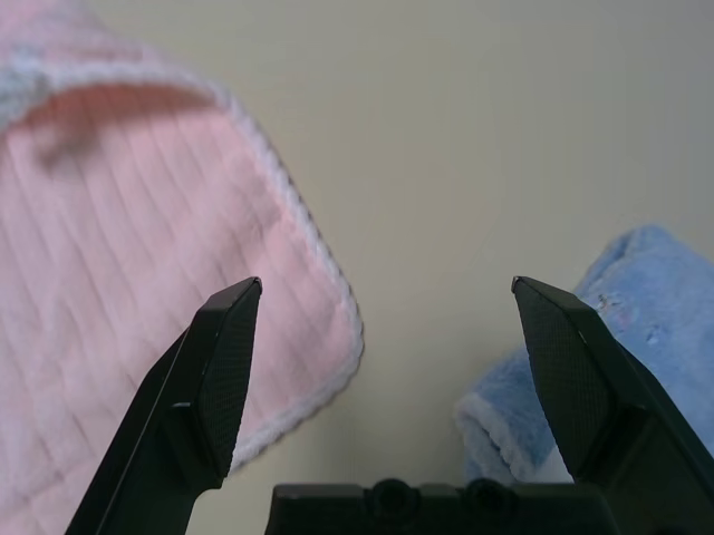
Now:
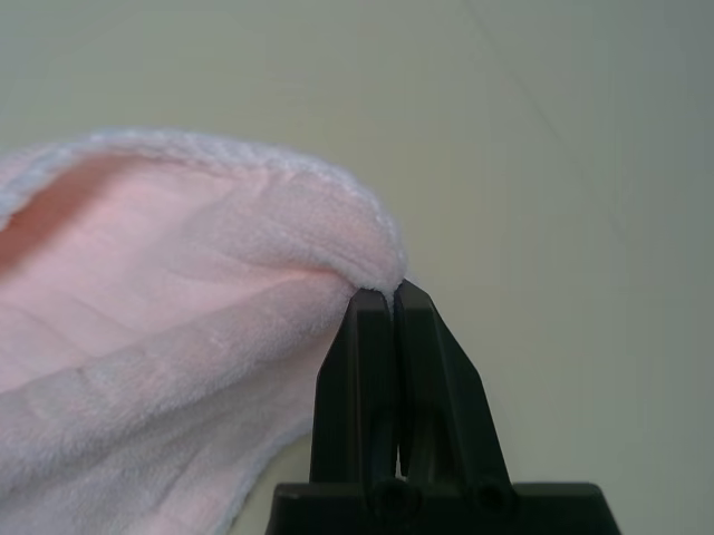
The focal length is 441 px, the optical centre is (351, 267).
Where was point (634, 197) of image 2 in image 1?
out of view
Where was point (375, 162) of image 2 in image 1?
out of view
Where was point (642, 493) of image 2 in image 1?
[707, 240]
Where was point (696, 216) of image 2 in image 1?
out of view
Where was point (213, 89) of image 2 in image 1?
out of view
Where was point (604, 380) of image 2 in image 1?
[666, 145]
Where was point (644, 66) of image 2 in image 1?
out of view
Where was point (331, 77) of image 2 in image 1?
out of view
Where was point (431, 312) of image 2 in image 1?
on the gripper
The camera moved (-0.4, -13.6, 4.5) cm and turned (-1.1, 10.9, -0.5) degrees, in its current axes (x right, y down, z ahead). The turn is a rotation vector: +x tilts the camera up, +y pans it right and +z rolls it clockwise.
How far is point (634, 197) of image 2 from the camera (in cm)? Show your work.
In image 1: out of view, so can't triangulate
Depth by eye ~ 28.0 cm
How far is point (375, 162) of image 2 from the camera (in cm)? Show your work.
In image 1: out of view, so can't triangulate
Depth by eye ~ 21.5 cm
